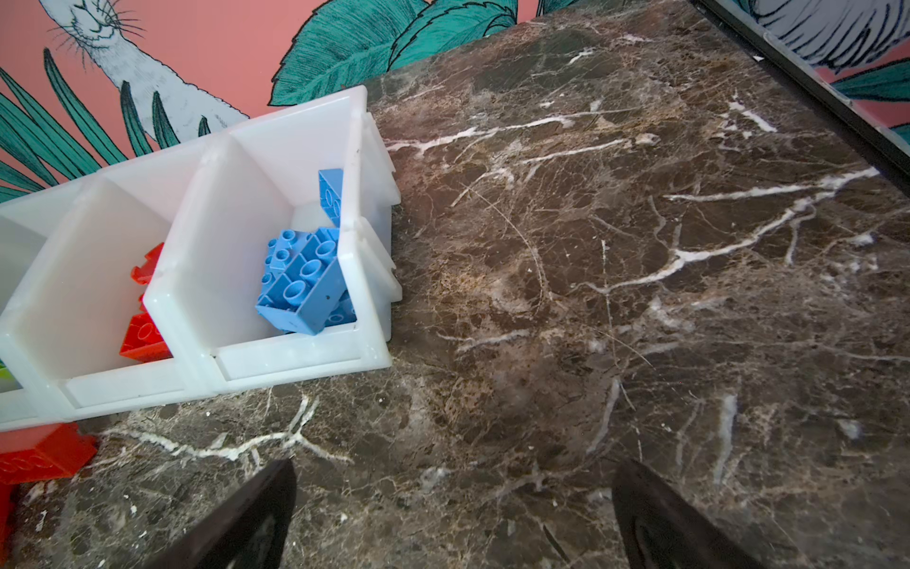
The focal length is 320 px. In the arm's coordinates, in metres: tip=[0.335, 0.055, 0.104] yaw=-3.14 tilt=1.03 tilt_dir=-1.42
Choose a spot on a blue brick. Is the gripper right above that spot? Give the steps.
Blue brick: at (330, 176)
Spot straight below the gripper: (489, 486)
Offset right in the picture ≈ -0.111 m
Offset up in the picture ≈ 0.206 m
Picture right, in the arm's axes = (cos(yaw), sin(yaw)) = (cos(-3.14), sin(-3.14)) = (-1.000, -0.002)
Picture up, in the arm's axes = (-sin(yaw), cos(yaw)) = (0.002, -1.000)
Move = offset right × picture right + offset up × picture up = -0.111 × (-1.000, -0.002) + 0.206 × (0.002, -1.000) = (0.111, -0.206) m
Goal = tip + move = (0.335, 0.055) + (0.111, -0.206) = (0.446, -0.151) m
Length of the move = √(0.111² + (-0.206)²) = 0.234 m
Lined up (within 0.02 m)? 0.234 ≥ 0.02, so no
